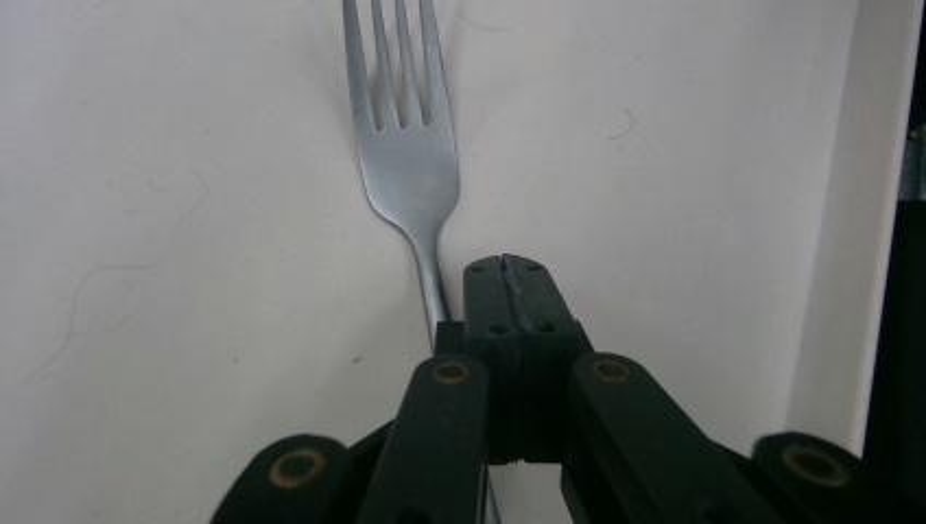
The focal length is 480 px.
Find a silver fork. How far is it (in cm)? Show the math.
Location: (407, 147)
Edges: (363, 175), (454, 161)
Size in pixels = √((454 − 363)² + (175 − 161)²) = 92 px
Physical size ≈ 2.3 cm
Depth = focal length × physical size / size in pixels = 480 × 2.3 / 92 = 12.0 cm
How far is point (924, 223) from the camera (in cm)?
16.7
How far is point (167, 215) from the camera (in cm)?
11.0
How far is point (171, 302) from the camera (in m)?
0.106
